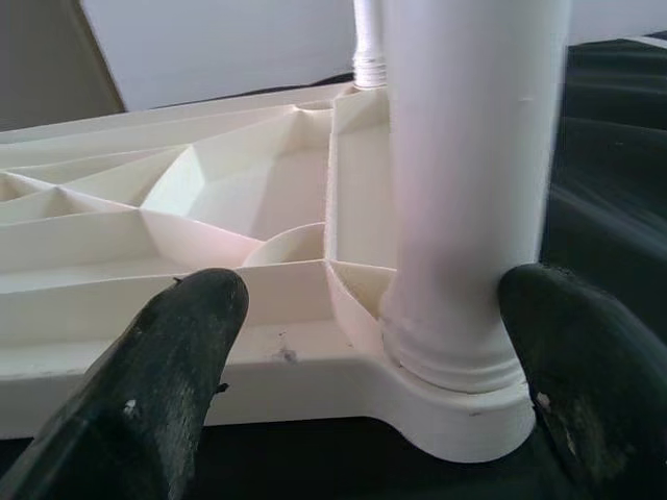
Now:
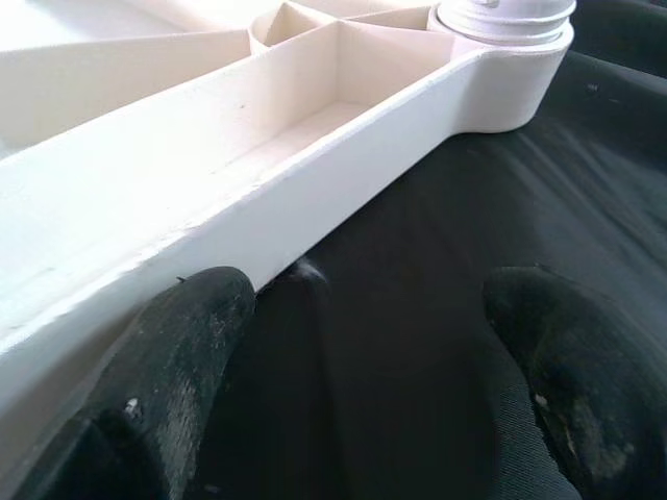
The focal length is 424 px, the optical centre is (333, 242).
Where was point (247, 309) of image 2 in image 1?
on the gripper
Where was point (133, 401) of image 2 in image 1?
on the gripper
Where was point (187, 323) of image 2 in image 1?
on the gripper
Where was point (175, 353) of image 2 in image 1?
on the gripper
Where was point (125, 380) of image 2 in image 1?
on the gripper
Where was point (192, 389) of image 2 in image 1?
on the gripper
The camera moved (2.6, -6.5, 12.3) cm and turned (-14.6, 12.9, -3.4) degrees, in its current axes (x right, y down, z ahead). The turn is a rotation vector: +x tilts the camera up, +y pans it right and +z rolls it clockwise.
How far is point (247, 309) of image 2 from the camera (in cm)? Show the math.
In image 1: it moves with the camera, so can't triangulate
Depth ≈ 9.0 cm
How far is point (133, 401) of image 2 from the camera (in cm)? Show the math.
In image 1: it moves with the camera, so can't triangulate
Depth ≈ 5.5 cm
